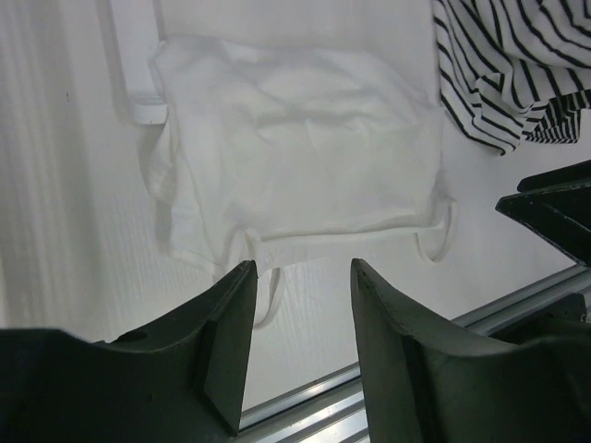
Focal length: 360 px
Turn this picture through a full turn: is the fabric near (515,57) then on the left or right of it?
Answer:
right
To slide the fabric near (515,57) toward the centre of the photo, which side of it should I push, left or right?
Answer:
right
